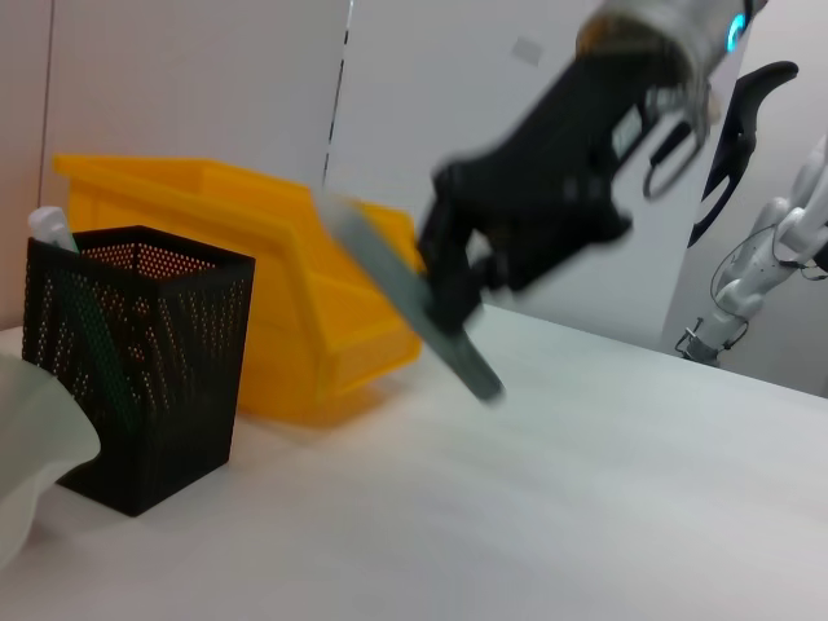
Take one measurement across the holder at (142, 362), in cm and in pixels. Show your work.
Physical size ≈ 14.0 cm
Edges: (113, 509), (144, 227)
Size in pixels = √((144 - 113)² + (509 - 227)²) = 284 px
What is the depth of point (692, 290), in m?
2.523
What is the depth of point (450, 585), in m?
0.345
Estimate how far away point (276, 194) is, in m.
0.579
